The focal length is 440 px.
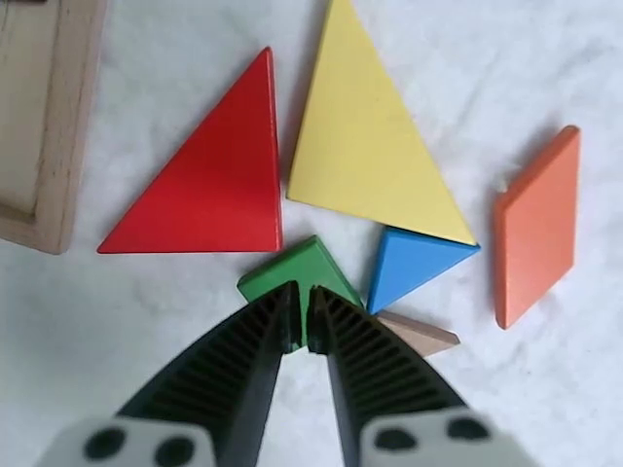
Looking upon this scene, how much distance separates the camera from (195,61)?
0.473ft

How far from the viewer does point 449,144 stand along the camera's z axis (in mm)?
153

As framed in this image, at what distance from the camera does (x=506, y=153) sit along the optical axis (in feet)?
0.50

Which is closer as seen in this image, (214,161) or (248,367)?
(248,367)

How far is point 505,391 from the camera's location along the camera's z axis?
185 mm

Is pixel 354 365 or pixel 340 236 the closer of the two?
pixel 354 365

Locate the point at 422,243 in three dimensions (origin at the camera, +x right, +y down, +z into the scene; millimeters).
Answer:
(36, 3, 155)

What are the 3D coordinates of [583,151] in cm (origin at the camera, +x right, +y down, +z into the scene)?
(9.1, -2.9, 15.3)

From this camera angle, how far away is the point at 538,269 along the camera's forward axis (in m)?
0.16

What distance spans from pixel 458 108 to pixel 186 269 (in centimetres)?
11.5

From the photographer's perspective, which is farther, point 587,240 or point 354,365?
point 587,240

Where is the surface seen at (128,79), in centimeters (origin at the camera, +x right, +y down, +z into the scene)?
(-6.4, -5.1, 14.6)

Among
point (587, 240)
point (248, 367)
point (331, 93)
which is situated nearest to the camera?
point (248, 367)

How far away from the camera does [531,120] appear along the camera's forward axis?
0.491ft

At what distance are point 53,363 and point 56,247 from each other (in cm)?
5.7

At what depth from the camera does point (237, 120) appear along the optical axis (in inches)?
5.58

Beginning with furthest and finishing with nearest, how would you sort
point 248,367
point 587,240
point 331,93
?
1. point 587,240
2. point 331,93
3. point 248,367

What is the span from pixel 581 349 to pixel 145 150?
18.5 centimetres

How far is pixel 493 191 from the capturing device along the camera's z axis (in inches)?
6.21

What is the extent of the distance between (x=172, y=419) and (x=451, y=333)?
124mm

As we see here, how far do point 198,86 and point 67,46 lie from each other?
0.04 meters

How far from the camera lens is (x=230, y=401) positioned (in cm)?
8.5

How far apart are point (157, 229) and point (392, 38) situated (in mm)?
102
